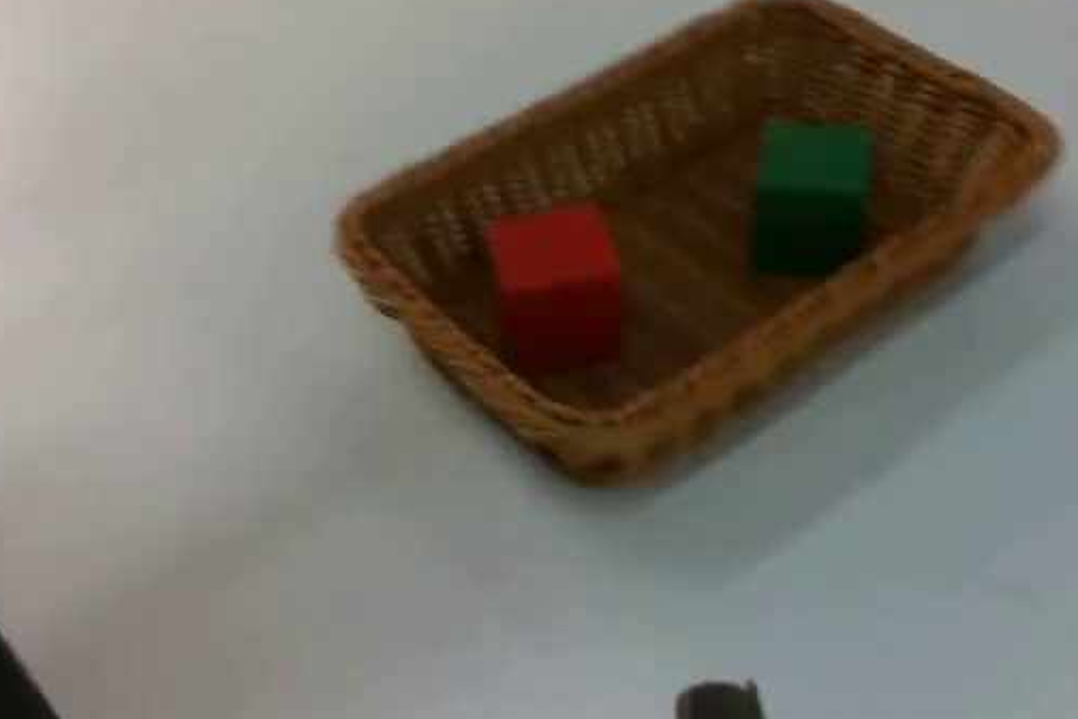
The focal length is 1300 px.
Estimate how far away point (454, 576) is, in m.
0.512
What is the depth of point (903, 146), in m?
0.642
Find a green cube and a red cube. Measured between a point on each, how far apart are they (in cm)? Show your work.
Green cube: at (818, 165), depth: about 57.8 cm
Red cube: at (557, 262), depth: about 54.1 cm
Difference across the image: about 12.3 cm
Depth difference = 57.8 - 54.1 = 3.7 cm
Distance = sqrt(difference across the image^2 + depth difference^2) = sqrt(12.3^2 + 3.7^2) = 12.8 cm
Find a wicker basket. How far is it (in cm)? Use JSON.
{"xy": [651, 138], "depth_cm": 65.2}
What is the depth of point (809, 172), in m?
0.576
